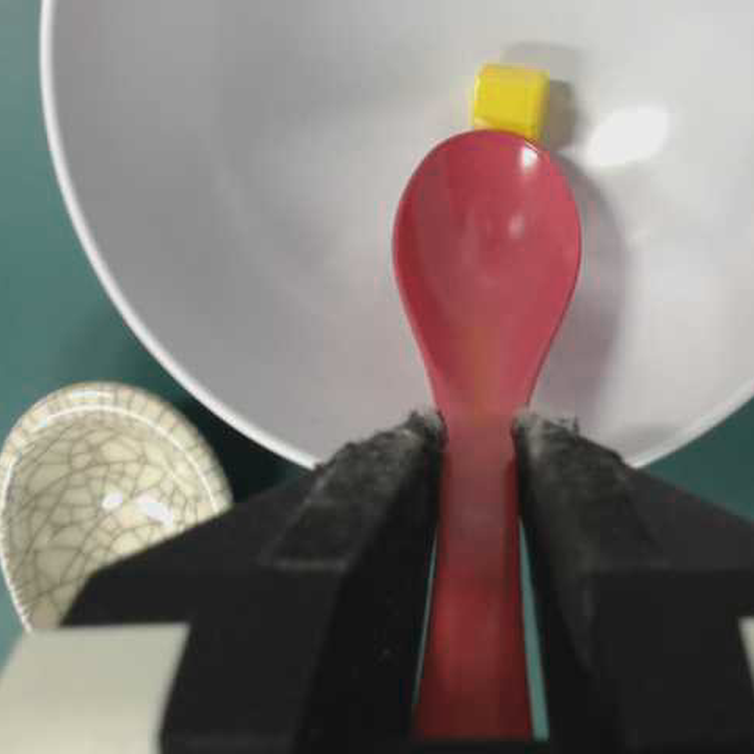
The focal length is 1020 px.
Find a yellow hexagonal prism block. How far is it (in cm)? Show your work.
Location: (511, 102)
Opposite edges: (475, 93), (547, 108)
Span in the image = sqrt((547 - 475)**2 + (108 - 93)**2) = 74 px
Physical span ~ 1.5 cm
Distance = focal length * physical span / span in the image = 1020 * 1.5 / 74 = 20.7 cm
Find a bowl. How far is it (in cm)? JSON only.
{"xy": [200, 236], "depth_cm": 20.1}
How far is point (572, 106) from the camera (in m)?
0.219
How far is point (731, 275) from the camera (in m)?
0.196
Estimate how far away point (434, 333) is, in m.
0.176
